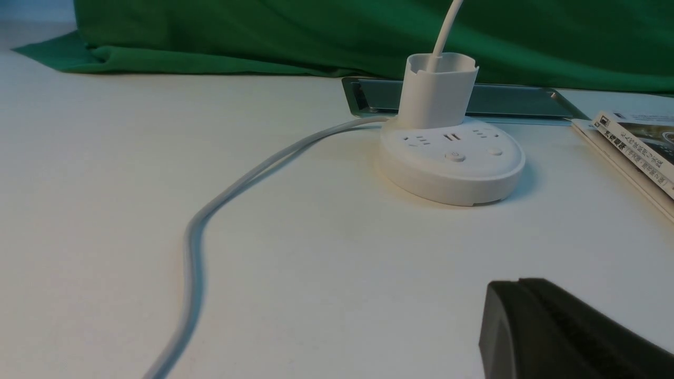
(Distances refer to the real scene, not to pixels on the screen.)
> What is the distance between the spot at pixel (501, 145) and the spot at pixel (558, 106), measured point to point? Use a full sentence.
The spot at pixel (501, 145) and the spot at pixel (558, 106) sit about 19.3 centimetres from each other.
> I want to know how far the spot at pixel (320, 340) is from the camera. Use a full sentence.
The depth of the spot at pixel (320, 340) is 25.5 centimetres.
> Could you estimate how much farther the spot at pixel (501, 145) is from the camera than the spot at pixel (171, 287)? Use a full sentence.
The range offset of the spot at pixel (501, 145) beyond the spot at pixel (171, 287) is 13.3 centimetres.
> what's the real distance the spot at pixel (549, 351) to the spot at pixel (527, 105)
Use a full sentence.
The distance of the spot at pixel (549, 351) from the spot at pixel (527, 105) is about 51.0 centimetres.
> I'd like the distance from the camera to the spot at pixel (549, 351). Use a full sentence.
Relative to the camera, the spot at pixel (549, 351) sits at a depth of 8.6 centimetres.
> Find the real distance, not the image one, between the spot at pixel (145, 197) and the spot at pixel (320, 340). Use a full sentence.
A string stretched from the spot at pixel (145, 197) to the spot at pixel (320, 340) would measure 17.4 centimetres.
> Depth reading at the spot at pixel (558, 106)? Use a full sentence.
The distance from the camera to the spot at pixel (558, 106) comes out to 55.0 centimetres.
